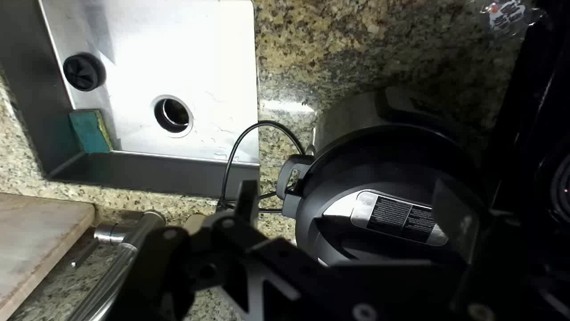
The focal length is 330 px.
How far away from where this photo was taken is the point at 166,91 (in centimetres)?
77.3

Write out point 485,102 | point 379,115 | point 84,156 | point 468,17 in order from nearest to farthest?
1. point 379,115
2. point 468,17
3. point 485,102
4. point 84,156

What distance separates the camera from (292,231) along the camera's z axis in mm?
701

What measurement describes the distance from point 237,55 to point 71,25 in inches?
15.08

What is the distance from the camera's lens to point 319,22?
50.3cm

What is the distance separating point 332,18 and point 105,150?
2.235 ft

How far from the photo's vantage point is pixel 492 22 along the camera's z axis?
463 millimetres

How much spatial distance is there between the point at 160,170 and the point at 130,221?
137 mm

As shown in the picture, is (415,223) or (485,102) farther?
(485,102)

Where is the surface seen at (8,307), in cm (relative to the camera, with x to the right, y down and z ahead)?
(-48.2, 25.3, 56.6)

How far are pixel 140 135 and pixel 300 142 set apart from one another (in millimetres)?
468

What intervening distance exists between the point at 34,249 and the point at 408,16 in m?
0.81

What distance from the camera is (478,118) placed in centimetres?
53.4

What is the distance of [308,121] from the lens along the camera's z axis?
0.58m

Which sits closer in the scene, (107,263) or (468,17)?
(468,17)

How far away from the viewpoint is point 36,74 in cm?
72.5

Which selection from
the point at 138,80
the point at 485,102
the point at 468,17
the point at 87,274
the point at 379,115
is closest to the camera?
the point at 379,115

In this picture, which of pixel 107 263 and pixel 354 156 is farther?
pixel 107 263

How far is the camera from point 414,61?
20.09 inches

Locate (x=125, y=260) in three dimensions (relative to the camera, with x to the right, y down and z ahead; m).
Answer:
(-0.315, 0.194, 0.638)

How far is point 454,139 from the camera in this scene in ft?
1.22

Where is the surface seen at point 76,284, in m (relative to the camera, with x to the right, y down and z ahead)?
(-0.416, 0.244, 0.647)

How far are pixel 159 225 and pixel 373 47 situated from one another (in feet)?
1.89
